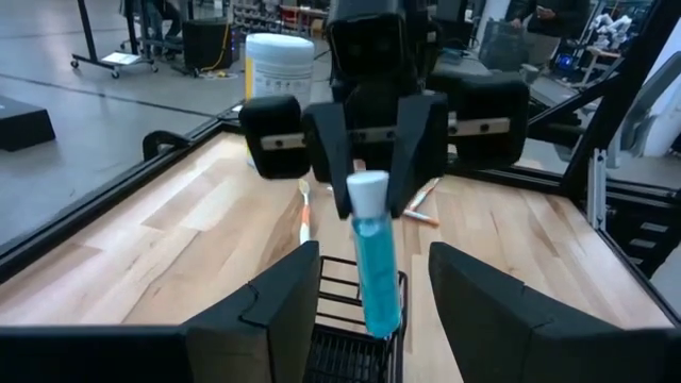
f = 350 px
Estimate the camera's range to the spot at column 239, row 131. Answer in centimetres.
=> 69.6
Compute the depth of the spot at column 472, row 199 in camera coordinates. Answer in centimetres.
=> 59.8
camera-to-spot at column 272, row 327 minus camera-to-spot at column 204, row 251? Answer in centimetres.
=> -33.0
